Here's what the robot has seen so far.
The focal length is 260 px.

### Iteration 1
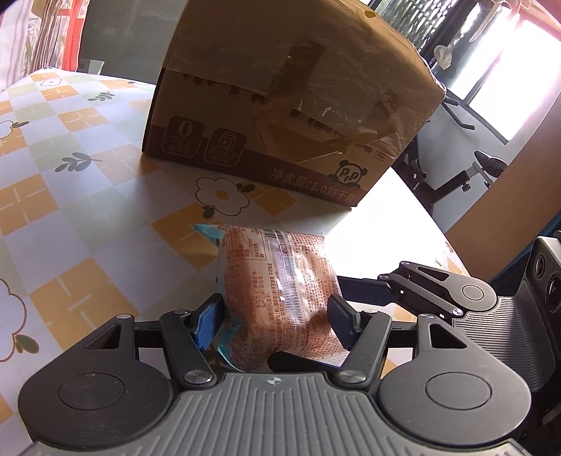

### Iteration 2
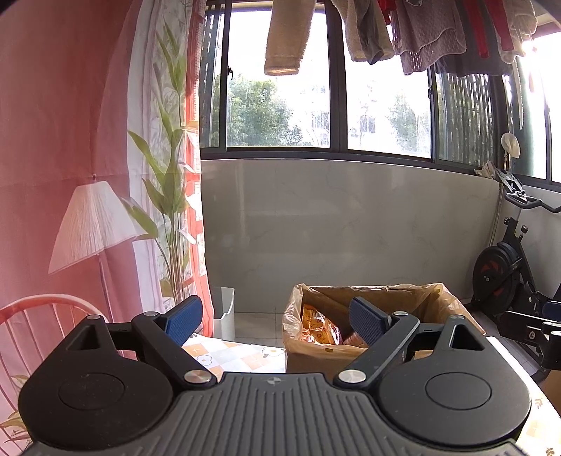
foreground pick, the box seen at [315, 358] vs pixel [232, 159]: The box seen at [315, 358].
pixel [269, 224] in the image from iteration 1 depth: 259mm.
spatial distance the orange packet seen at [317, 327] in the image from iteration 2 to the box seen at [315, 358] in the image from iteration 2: 135mm.
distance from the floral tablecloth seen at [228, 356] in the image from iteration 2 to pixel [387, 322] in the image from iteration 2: 576mm.
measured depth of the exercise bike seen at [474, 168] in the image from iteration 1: 1107mm.
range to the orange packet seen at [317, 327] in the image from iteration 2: 436mm.
